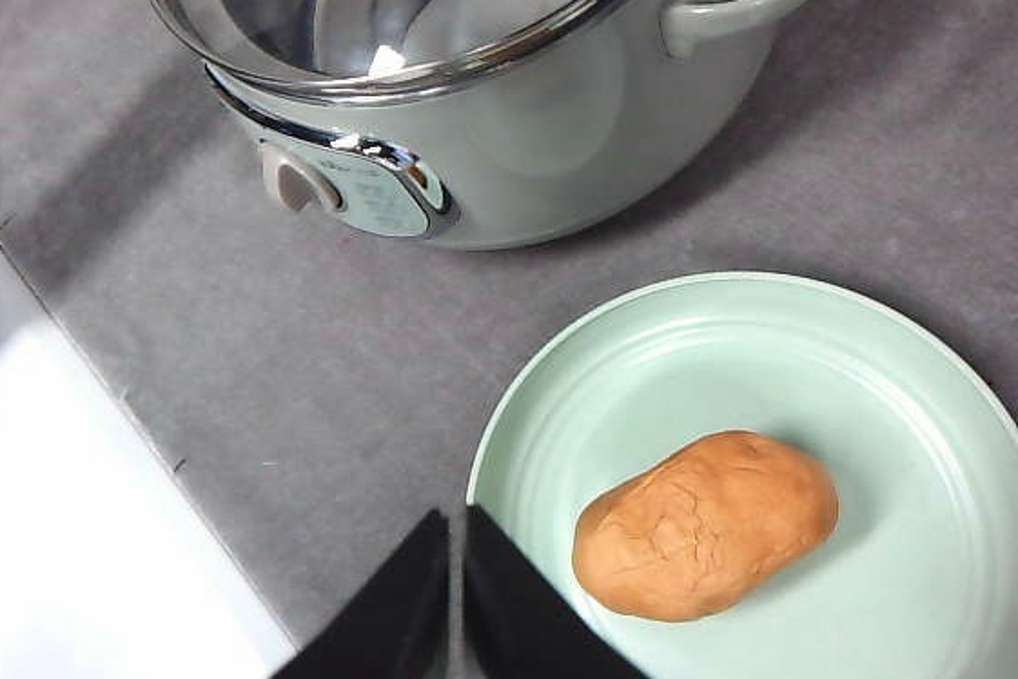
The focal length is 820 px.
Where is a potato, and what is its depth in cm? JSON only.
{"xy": [708, 525], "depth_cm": 26.6}
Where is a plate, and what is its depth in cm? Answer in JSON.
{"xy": [873, 378], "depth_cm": 31.0}
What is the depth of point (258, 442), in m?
0.400
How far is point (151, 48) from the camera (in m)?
0.519
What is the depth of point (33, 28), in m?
0.565
